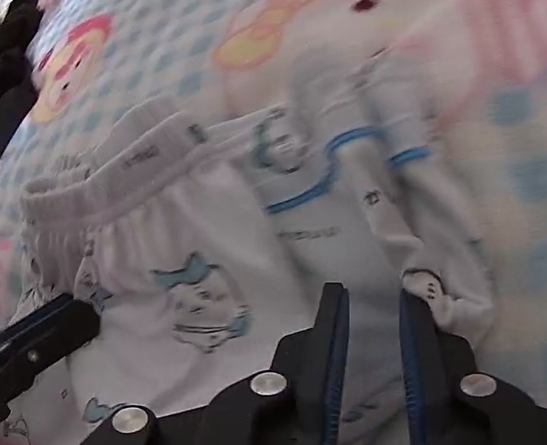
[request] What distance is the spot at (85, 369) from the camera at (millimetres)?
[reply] About 170mm from the camera.
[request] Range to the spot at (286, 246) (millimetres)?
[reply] The camera is 140mm from the spot at (286, 246).
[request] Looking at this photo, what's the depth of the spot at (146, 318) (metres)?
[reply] It's about 0.158m away.
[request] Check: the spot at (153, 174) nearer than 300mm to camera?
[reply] Yes.
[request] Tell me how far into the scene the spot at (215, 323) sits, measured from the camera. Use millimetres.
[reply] Roughly 142mm.
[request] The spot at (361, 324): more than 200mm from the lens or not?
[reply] No.
